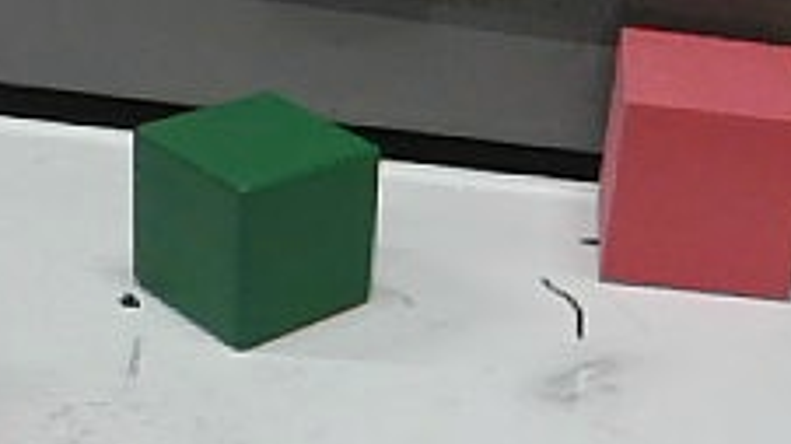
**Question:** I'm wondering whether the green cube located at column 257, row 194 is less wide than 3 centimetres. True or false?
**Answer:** false

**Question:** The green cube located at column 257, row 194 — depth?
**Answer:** roughly 443 millimetres

